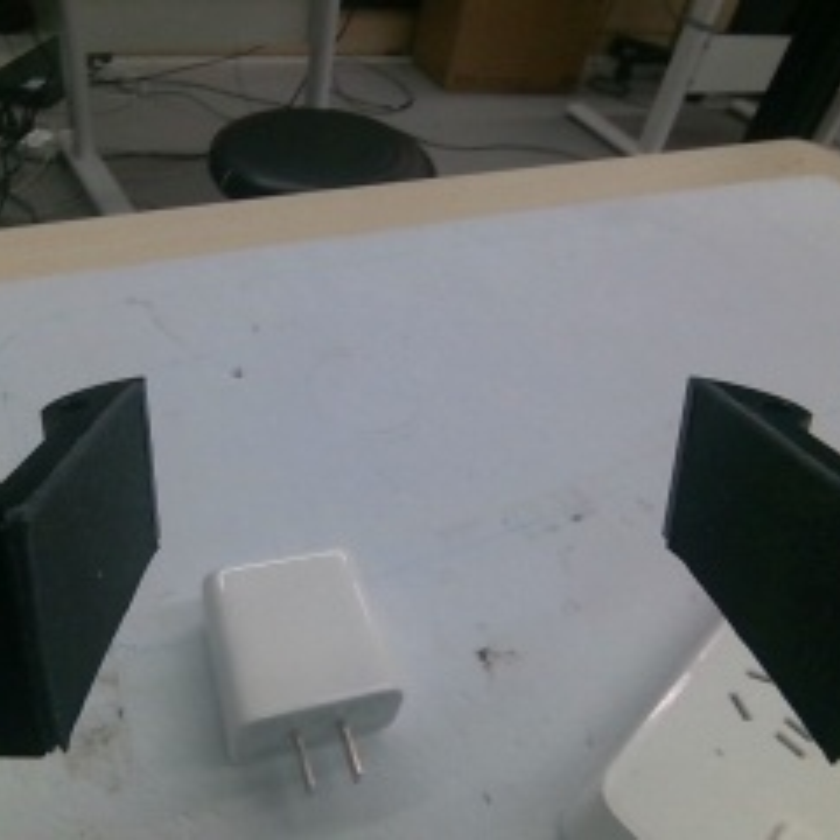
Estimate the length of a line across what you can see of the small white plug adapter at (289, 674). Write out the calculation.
Real size ≈ 4.7 cm
Endpoints: (217, 687), (390, 658)
Apparent size = √((390 - 217)² + (687 - 658)²) = 175 px
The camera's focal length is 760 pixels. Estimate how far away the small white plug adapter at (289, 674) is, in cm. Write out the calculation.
Depth = focal length × real size / apparent size = 760 × 4.7 / 175 = 20.4 cm
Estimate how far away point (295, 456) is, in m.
0.295
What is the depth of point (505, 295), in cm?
39.8
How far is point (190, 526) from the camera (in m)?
0.265
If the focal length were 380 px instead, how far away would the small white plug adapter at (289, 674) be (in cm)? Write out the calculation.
Depth = focal length × real size / apparent size = 380 × 4.7 / 175 = 10.2 cm
